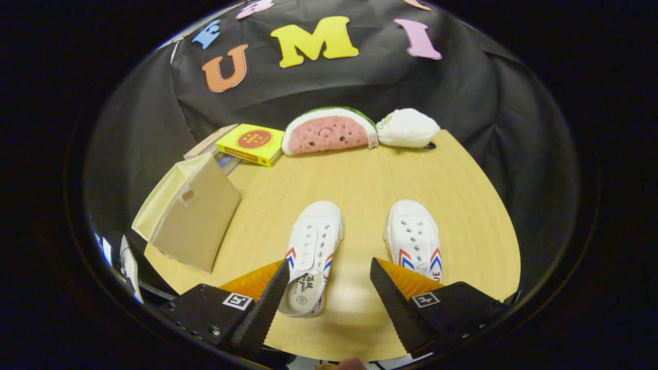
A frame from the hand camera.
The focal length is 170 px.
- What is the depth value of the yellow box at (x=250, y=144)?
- The depth is 519 millimetres.
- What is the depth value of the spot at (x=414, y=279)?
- The depth is 93 millimetres.
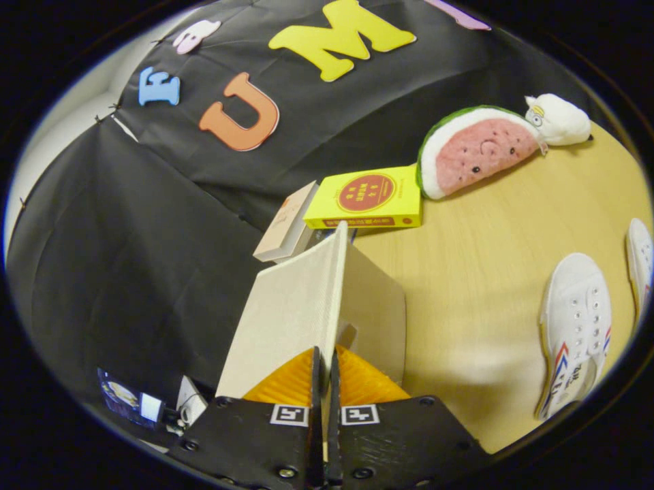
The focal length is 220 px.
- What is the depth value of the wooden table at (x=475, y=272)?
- The depth is 266 millimetres.
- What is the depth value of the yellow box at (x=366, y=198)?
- The depth is 466 millimetres.
